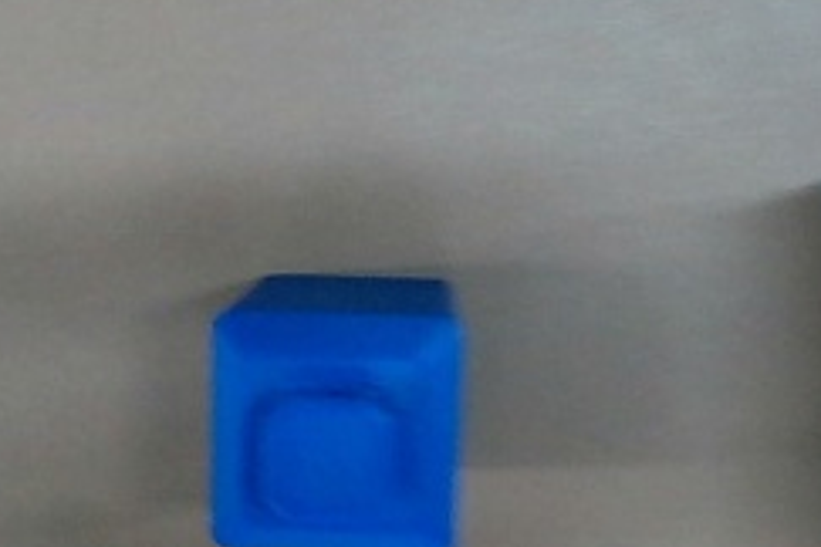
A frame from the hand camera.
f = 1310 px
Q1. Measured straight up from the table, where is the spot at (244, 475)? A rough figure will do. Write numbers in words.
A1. Seven centimetres

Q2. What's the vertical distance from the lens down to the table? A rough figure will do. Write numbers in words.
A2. Thirty centimetres

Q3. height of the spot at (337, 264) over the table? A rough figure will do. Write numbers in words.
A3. Zero centimetres

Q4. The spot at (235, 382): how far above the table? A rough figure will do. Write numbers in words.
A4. Seven centimetres

